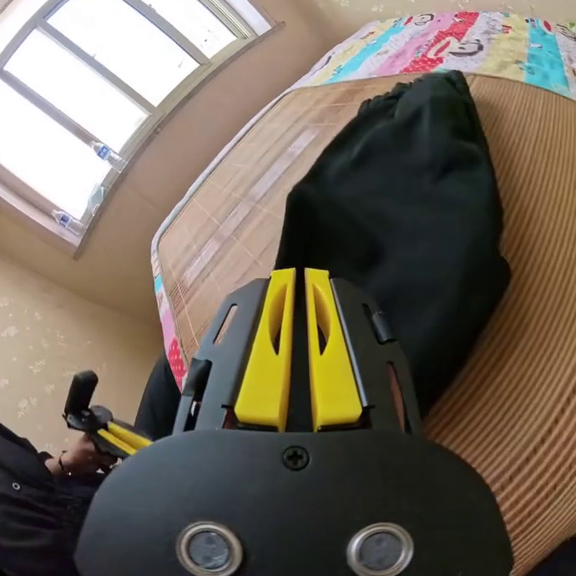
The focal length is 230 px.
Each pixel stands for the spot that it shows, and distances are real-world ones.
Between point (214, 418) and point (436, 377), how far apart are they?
0.23 meters

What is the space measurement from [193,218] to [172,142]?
82.3 cm

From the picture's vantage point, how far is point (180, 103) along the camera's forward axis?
1063 mm

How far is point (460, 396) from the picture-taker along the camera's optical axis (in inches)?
7.23

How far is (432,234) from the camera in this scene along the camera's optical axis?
0.792 ft

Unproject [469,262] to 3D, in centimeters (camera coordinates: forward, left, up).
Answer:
(20.3, -19.4, 2.6)

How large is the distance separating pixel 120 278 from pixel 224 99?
55.03 inches

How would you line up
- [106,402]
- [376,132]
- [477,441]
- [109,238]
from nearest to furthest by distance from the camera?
[477,441] → [376,132] → [106,402] → [109,238]

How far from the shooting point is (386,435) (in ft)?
0.16

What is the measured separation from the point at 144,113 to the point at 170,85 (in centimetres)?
25.8

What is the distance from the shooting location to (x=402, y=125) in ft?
0.94

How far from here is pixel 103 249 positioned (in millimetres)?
1275

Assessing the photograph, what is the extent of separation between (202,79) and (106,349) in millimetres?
1787

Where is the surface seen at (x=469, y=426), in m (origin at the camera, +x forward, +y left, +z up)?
(0.166, -0.180, -0.142)

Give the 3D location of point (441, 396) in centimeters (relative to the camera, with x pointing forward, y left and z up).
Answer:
(19.6, -15.8, -11.4)

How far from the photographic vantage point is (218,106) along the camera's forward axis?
1.15m

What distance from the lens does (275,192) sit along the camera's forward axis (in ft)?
1.73

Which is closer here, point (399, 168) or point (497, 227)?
point (497, 227)

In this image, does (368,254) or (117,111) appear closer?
(368,254)

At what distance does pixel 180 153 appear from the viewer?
47.75 inches

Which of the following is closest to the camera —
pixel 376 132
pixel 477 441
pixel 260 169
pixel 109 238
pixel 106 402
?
pixel 477 441

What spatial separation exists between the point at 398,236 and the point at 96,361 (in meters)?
1.59

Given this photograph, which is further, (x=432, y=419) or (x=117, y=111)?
(x=117, y=111)
